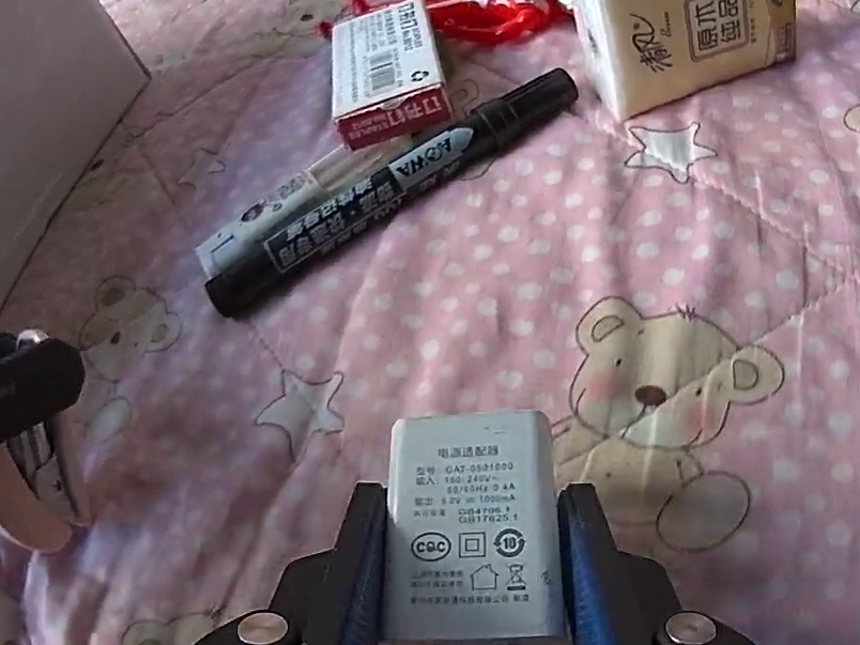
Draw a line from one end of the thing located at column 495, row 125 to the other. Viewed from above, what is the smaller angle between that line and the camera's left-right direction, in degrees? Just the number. 28
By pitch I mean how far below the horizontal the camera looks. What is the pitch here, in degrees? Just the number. 53
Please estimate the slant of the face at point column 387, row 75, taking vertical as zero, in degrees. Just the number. 89
